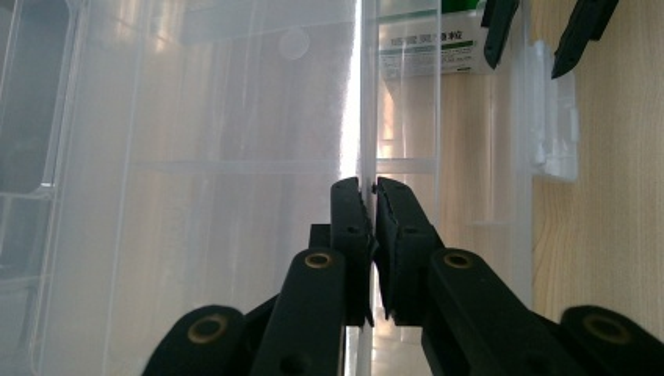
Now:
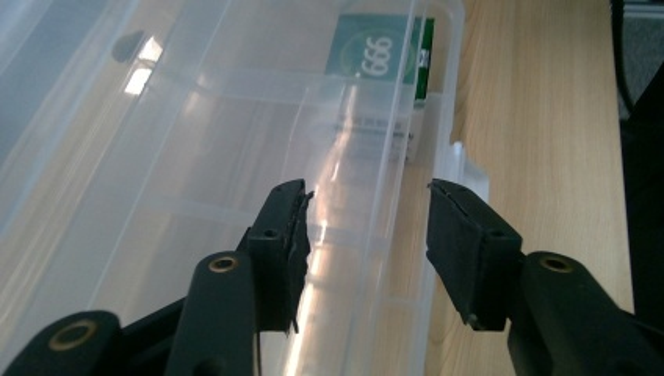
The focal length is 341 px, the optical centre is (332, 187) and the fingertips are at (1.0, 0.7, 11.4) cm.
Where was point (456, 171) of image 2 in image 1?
[542, 74]
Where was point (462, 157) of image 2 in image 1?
[546, 56]
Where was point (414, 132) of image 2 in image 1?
[474, 37]
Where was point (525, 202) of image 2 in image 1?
[616, 90]
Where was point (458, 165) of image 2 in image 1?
[543, 66]
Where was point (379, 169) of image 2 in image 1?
[435, 89]
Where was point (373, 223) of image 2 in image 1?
[439, 147]
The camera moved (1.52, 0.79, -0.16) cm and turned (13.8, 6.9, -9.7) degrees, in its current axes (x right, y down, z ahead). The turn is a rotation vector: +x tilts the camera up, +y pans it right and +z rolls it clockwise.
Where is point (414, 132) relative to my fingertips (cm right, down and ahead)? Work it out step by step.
In image 1: (474, 37)
Lens distortion: small
Without the rotation = (474, 37) rotated by (-13.8, -6.9, 9.7) degrees = (435, 151)
Shift in x = 435 - 414 = 21 px
Pixels from centre = 435 - 332 = 103 px
Depth = (focal length × move right - pixels from centre × move ahead) / shift = (341 × 1.52 - 103 × (-0.16)) / 21 = (518.32 - (-16.48)) / 21 = 534.8 / 21 = 25.5 cm
Right of the camera = (x - centre x) × depth / focal length = (414 - 332) × 25.5 / 341 = 6.1 cm
Down from the camera = (y - centre y) × depth / focal length = (132 - 187) × 25.5 / 341 = -4.1 cm
Offset = (right, down, depth) - fingertips = (6.1, -4.1, 25.5) - (1.0, 0.7, 11.4) = (5.1, -4.8, 14.1) cm
Between the fingers? no
